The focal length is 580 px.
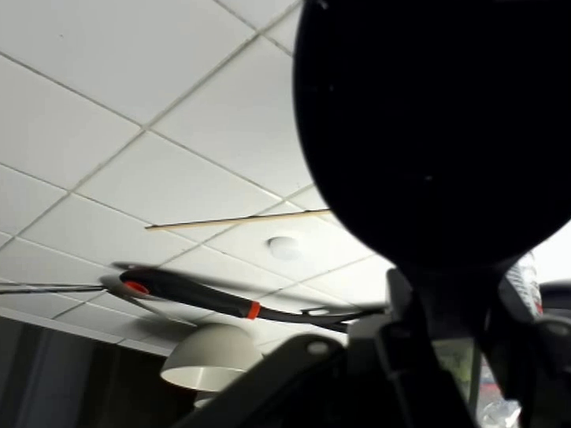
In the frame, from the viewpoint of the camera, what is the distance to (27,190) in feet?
1.485

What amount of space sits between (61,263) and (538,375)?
0.535 m

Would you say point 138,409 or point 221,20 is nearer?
point 221,20

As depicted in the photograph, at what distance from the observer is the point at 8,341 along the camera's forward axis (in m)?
1.875

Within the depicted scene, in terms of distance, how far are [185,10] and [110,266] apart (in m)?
0.345

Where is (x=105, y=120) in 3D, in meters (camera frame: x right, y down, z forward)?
(-0.109, -0.057, 0.368)

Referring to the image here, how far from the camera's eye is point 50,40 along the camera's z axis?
0.310 m

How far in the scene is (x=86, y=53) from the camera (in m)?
0.316

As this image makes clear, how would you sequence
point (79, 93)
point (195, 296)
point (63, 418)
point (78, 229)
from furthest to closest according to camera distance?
point (63, 418) > point (195, 296) > point (78, 229) > point (79, 93)

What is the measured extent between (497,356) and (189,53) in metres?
0.231

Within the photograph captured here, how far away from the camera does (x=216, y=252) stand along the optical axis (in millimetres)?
528

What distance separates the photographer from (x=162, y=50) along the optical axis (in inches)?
12.17

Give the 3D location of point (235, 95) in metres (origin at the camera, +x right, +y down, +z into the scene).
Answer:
(-0.027, -0.067, 0.335)

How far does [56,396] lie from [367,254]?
146.1 cm

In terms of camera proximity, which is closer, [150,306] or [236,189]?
[236,189]

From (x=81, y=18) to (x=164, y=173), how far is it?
0.138 m

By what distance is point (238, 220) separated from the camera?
1.536 ft

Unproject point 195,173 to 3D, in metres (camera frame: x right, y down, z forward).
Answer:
(-0.062, -0.028, 0.412)

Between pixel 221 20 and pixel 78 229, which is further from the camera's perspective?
pixel 78 229

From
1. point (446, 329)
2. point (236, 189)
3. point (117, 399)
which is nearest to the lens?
point (446, 329)

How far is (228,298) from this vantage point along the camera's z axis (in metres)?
0.582

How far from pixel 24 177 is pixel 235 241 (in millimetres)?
164

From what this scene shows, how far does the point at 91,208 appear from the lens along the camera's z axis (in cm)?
47.0
